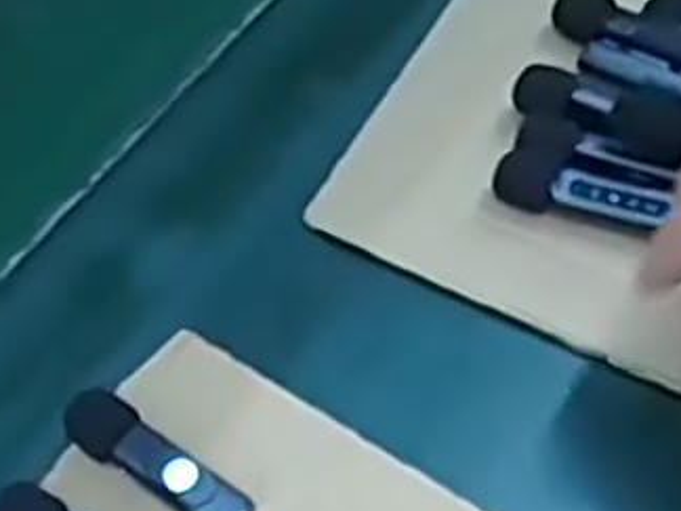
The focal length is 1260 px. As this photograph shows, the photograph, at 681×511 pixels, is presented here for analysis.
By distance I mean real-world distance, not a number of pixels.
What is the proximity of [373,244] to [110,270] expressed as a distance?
9.1 cm

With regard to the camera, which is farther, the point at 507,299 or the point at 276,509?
the point at 507,299

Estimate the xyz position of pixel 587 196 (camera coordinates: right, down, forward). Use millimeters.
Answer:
(82, -19, 431)

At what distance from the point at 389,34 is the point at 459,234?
9.7 centimetres

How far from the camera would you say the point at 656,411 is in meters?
0.407

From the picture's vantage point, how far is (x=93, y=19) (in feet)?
1.667

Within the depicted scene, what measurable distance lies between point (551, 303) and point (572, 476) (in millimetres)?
57

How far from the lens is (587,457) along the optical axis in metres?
0.402

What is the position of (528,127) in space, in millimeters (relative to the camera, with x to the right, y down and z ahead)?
(65, -44, 448)

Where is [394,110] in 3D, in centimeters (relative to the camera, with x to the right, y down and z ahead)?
(1.9, -5.2, 46.4)

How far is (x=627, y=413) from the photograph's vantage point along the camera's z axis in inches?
16.03

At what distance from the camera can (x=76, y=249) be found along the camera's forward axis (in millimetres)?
435

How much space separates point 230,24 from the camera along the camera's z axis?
50.9 cm

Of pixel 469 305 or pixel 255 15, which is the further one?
pixel 255 15

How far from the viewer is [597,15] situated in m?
0.476

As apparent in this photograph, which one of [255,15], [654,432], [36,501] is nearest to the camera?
[36,501]

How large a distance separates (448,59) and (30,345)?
0.611ft

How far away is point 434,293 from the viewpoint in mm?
426

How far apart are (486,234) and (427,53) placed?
8.4 cm

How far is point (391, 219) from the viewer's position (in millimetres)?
439

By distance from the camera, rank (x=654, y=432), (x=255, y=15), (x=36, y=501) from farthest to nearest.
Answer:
(x=255, y=15), (x=654, y=432), (x=36, y=501)

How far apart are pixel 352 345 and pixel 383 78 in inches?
4.41
